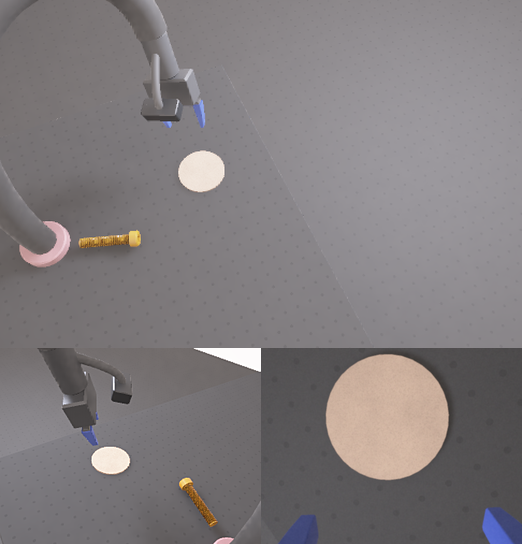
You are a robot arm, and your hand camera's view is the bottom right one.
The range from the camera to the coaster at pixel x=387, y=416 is 8.3 inches.
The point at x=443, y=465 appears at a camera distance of 8.4 inches.
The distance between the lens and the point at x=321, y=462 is 9.0 inches.
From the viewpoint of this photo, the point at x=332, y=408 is 8.5 inches away.
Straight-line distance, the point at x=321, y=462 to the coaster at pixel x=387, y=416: 2.9 inches.
